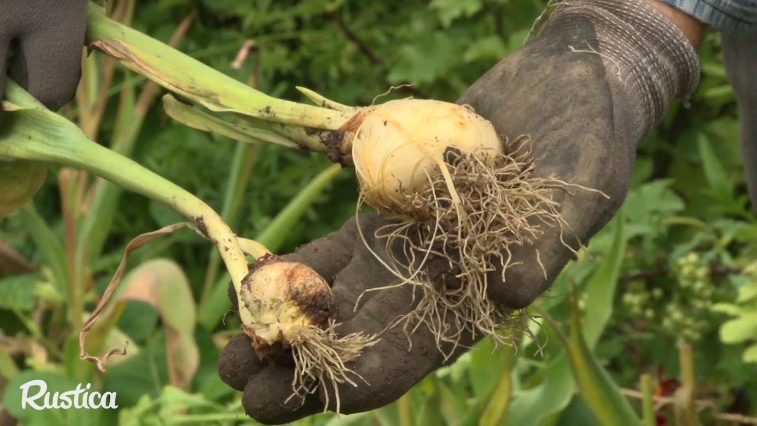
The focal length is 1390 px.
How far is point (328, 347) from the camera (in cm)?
54.1
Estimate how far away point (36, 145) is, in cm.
57.6
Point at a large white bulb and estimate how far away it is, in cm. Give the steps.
Location: (414, 146)
Opposite edges: (355, 170), (484, 119)
Apparent size = sqrt((484 - 355)^2 + (170 - 119)^2) = 139 px
Physical size: about 5.8 cm
Distance = focal length * physical size / apparent size = 1390 * 5.8 / 139 = 58.0 cm
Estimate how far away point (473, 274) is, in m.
0.56
